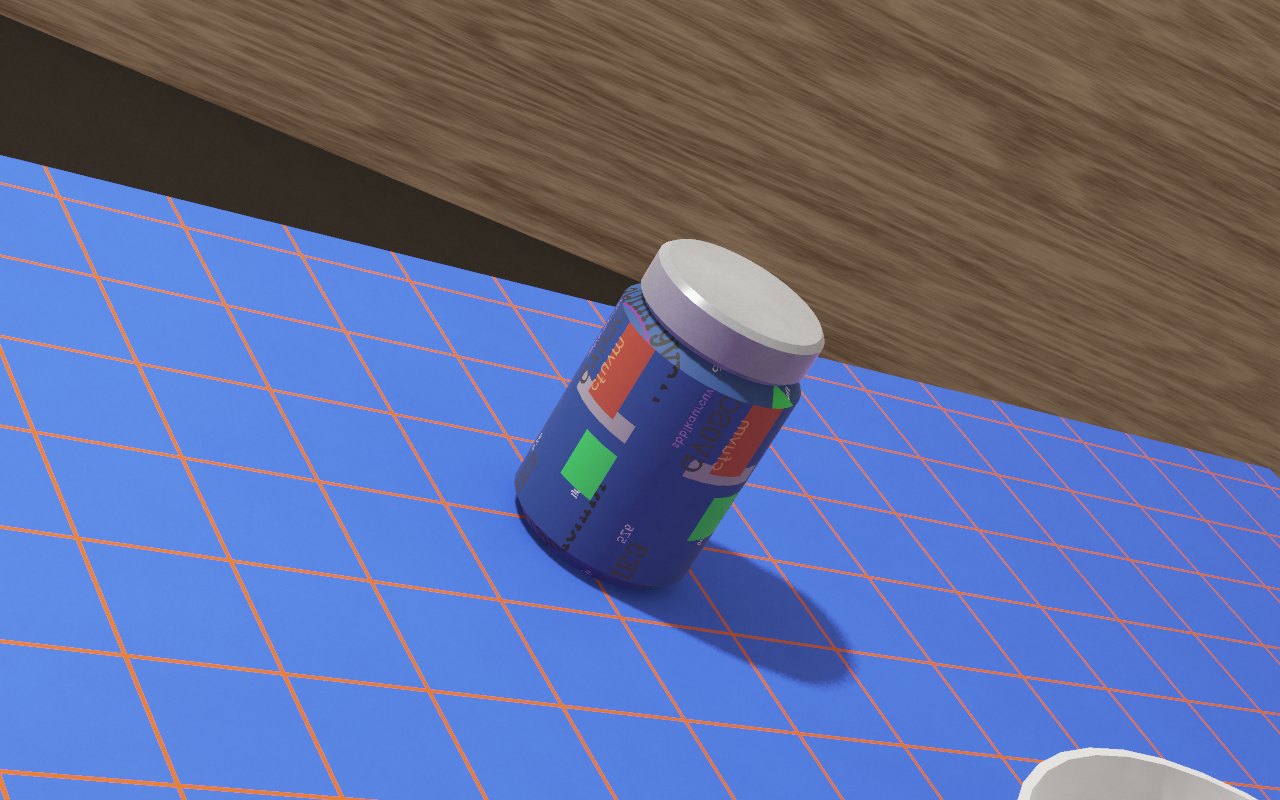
closest to cam between pixel (x=723, y=340) and pixel (x=336, y=171)?
Should be pixel (x=723, y=340).
I want to know how far pixel (x=18, y=709) is from the camera. No need to be exact.
Looks like 22 inches.
What's the camera depth reading for the jar seen at (x=668, y=415)? No need to be exact.
I'd say 28 inches.
How much further from the lens than pixel (x=722, y=429) is pixel (x=1157, y=657)? No need to be exact.
Depth difference is 8 inches.
How far apart, point to point, are the jar seen at (x=668, y=415) and pixel (x=723, y=340)? No need to be exact.
Roughly 1 inch.
